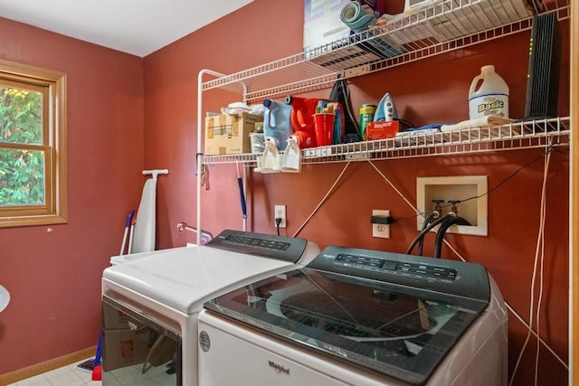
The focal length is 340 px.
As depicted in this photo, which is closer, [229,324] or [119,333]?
[229,324]

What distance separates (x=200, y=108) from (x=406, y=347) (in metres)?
1.57

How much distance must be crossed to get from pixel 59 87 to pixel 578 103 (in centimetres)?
288

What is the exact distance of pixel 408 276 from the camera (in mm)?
1093

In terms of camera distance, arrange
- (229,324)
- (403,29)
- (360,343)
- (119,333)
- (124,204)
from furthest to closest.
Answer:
(124,204) → (119,333) → (403,29) → (229,324) → (360,343)

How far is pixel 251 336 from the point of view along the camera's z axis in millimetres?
845

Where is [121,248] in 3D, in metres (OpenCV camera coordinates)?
(-1.33, 0.44, 2.73)

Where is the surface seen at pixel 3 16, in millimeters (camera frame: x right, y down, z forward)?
(-1828, -1127, 2201)

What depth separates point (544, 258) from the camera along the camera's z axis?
1.09m

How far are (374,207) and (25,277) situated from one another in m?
2.35

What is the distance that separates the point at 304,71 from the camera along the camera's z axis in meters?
1.69

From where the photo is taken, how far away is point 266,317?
881 millimetres

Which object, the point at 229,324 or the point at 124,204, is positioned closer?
the point at 229,324

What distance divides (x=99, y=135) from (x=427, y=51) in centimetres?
238

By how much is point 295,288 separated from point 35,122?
7.88 ft

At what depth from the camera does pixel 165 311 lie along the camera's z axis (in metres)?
1.07

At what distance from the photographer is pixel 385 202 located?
145 cm

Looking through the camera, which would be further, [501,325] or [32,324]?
[32,324]

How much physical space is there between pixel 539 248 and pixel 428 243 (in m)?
0.35

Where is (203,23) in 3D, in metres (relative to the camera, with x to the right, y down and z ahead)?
(-0.58, -1.13, 2.31)

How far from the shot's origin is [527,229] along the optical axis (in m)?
1.12

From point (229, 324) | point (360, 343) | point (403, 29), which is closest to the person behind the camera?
point (360, 343)

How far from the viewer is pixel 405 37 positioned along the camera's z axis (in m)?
1.26
